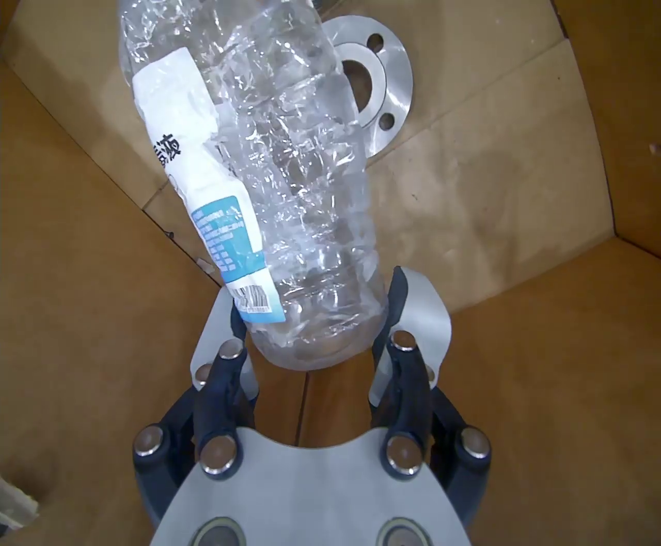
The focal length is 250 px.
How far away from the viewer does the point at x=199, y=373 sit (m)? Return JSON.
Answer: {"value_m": 0.080}
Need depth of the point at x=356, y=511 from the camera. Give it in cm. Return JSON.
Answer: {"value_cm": 5.2}
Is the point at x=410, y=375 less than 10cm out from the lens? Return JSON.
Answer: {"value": true}
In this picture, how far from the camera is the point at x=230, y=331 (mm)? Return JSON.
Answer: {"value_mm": 91}
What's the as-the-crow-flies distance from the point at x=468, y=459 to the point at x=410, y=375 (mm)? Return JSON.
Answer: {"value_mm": 23}
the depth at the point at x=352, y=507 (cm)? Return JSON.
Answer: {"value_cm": 5.2}
